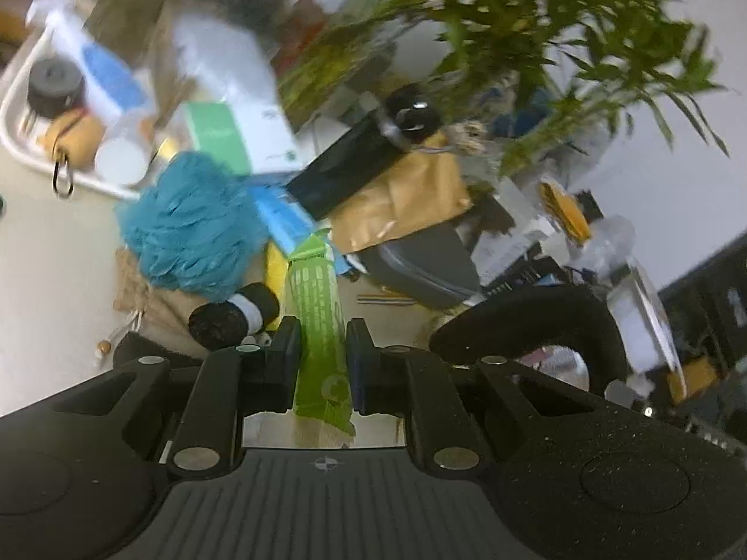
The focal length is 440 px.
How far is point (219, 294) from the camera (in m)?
0.384
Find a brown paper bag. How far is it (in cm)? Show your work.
Position in the image: (422, 192)
Opposite edges: (331, 223), (459, 175)
Span in the image = √((459 − 331)² + (223 − 175)²) = 137 px
Real span ≈ 18.3 cm
Distance = focal length × real span / span in the image = 440 × 18.3 / 137 = 58.8 cm
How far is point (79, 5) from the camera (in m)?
0.452
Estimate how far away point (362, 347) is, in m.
0.111
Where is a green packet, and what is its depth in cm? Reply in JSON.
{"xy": [323, 395], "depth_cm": 14.0}
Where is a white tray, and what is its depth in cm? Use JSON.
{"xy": [21, 143], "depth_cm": 34.4}
